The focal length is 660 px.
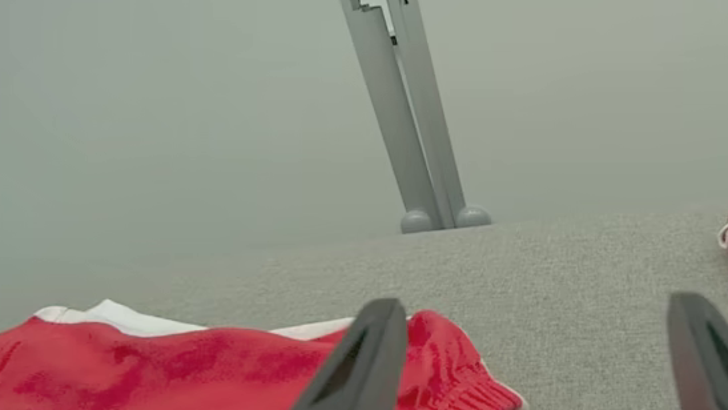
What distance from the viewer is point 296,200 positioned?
83.0 centimetres

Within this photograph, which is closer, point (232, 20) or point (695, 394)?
point (695, 394)

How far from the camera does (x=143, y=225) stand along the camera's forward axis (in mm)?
907

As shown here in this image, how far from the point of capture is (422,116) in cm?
72.9

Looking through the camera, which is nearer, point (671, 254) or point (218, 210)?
point (671, 254)

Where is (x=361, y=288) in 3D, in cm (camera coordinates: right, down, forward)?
(0.0, 4.8, 38.4)

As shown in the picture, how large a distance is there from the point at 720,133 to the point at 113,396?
593 mm

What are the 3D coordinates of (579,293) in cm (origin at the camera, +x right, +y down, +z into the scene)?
(10.7, 4.4, 31.3)

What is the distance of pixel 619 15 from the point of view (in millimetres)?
614

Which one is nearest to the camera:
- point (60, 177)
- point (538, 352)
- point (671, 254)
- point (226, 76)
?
point (538, 352)

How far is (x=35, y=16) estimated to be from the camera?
81.7 centimetres

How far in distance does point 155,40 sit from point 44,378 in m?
0.52

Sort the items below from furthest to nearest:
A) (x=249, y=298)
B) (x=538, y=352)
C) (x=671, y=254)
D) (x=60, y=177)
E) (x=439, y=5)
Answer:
(x=60, y=177), (x=439, y=5), (x=249, y=298), (x=671, y=254), (x=538, y=352)

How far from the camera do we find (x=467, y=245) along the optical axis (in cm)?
40.8

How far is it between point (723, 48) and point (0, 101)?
81.5 centimetres

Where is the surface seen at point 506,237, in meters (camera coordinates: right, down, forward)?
(0.088, 0.020, 0.401)

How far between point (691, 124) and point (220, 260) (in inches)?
18.65

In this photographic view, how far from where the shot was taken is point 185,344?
319 millimetres

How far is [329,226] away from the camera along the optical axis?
0.83 meters

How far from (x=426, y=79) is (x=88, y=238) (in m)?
0.51

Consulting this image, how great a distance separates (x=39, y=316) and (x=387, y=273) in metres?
0.18

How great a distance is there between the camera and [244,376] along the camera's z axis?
29.7cm

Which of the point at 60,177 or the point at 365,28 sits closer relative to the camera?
the point at 365,28
